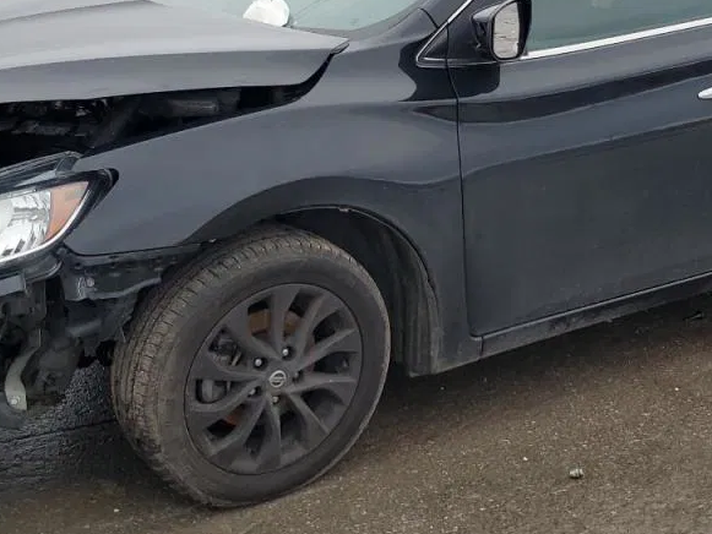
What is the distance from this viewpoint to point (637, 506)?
3435 millimetres

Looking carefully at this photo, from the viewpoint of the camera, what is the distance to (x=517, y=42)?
3.46 metres

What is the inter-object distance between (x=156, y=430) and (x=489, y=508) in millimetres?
913

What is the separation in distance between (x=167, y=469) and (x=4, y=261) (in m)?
0.69

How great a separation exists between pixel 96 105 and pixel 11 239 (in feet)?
1.49

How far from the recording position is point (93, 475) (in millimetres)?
3627

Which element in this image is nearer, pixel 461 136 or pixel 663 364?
pixel 461 136

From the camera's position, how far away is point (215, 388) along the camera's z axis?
129 inches

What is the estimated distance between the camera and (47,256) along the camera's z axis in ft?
9.73

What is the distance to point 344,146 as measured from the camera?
3283 mm

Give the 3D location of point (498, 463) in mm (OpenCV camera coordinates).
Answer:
(408, 561, 3672)

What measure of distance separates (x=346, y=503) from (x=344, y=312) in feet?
1.70

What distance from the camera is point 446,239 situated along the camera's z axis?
3.47 meters

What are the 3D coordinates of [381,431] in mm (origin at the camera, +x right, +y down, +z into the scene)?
(79, 495, 3884)

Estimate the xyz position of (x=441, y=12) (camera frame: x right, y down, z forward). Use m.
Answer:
(0.24, -0.70, 3.46)

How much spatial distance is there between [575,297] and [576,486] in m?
0.56

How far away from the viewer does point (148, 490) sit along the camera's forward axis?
3542 mm

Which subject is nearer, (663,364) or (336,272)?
(336,272)

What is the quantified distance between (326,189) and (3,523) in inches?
47.5

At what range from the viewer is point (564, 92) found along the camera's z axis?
3.59 meters
